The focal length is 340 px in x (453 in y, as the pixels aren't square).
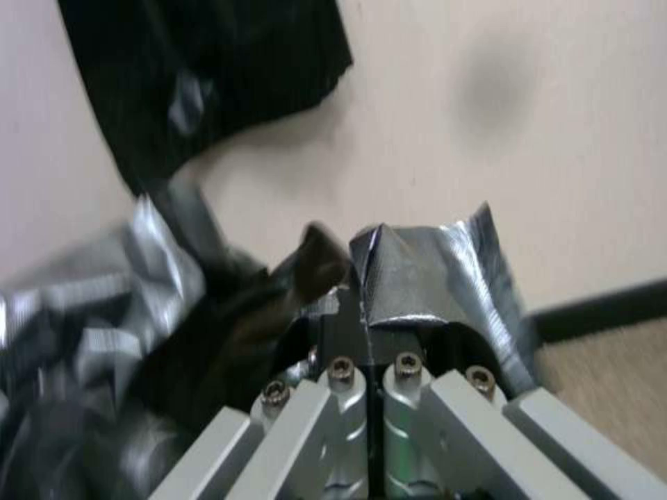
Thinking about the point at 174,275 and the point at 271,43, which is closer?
the point at 174,275

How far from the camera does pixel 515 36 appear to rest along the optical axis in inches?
16.47

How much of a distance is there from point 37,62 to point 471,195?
0.611 metres

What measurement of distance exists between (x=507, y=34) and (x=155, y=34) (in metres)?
0.420

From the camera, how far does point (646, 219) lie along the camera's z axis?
1.632 ft

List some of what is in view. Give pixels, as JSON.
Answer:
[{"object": "trash bag", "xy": [424, 278]}]

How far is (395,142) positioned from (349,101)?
77 millimetres

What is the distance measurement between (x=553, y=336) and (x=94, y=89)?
70.0cm

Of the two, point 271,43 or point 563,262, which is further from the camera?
point 563,262

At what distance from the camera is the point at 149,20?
1.233 feet

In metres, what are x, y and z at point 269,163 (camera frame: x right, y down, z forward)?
(-0.093, -0.094, 0.494)

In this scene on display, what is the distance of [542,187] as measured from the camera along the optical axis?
489 millimetres

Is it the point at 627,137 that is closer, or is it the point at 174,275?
the point at 174,275

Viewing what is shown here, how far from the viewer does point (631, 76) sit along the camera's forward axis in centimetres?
43.0

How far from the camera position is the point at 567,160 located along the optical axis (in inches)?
18.63

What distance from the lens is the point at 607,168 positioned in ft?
1.556

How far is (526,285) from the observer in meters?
0.549

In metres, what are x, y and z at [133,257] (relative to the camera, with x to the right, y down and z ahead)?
(-0.123, 0.004, 0.207)
